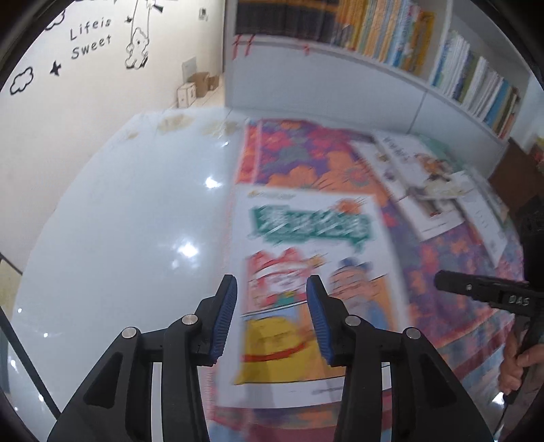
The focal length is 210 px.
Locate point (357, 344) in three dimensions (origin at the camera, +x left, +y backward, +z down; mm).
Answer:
(-31, -62, 42)

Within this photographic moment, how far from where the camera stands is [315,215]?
0.212 meters

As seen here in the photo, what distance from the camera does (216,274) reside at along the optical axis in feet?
0.645

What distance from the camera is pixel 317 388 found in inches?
4.58

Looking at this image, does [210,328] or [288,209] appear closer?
[210,328]

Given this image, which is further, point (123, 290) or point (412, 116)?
point (412, 116)

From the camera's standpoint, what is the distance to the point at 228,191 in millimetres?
264

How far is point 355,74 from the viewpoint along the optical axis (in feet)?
1.153

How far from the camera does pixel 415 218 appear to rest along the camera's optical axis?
25.2 centimetres

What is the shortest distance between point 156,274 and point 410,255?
29.0cm

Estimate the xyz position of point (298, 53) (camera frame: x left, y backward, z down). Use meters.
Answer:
(-0.062, -0.329, -0.369)

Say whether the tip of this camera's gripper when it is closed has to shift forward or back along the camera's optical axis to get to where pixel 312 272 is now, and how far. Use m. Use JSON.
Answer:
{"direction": "forward", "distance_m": 0.043}

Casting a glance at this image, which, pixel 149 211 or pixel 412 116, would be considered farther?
pixel 412 116

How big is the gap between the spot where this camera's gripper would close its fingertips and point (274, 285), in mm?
36

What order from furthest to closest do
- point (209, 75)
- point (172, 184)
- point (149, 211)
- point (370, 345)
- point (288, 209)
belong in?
point (209, 75) → point (172, 184) → point (149, 211) → point (288, 209) → point (370, 345)

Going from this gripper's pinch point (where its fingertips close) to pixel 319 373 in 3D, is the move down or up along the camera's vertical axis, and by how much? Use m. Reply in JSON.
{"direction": "down", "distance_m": 0.073}

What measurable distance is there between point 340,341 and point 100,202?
13.38 inches

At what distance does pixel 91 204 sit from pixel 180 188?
0.519ft

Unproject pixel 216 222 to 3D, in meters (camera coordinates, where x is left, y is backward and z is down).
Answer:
(0.061, -0.234, -0.005)

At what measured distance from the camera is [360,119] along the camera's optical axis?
44.4cm

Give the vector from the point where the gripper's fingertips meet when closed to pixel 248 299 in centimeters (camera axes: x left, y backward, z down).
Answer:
(1.6, -2.4, 2.1)

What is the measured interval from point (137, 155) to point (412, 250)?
1.512 feet

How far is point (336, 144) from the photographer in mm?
340

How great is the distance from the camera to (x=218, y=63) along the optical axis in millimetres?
2930

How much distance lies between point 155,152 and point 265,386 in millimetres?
376

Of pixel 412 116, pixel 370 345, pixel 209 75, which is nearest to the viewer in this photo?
pixel 370 345

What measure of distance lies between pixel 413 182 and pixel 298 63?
340 mm
